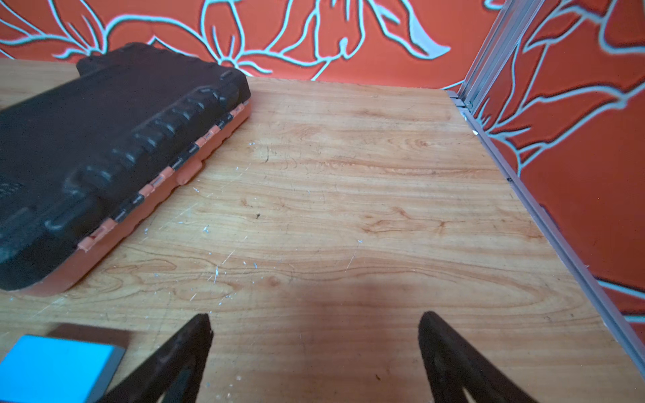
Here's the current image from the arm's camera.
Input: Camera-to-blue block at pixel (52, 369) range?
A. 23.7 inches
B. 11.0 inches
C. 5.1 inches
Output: C.
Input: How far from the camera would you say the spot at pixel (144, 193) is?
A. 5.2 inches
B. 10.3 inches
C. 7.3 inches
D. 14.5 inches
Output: C.
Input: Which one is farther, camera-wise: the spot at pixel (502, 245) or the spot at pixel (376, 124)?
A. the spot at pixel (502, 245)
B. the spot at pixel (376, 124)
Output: B.
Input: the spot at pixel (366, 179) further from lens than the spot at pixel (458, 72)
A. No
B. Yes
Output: A.
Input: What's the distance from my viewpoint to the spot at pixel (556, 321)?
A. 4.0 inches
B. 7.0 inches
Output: B.
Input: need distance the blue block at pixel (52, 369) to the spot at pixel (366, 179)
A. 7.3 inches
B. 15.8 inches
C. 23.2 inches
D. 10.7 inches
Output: D.
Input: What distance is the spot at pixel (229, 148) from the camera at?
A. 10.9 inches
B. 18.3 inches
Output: A.
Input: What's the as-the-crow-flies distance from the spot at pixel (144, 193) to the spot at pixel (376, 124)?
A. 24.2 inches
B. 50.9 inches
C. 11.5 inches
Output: C.
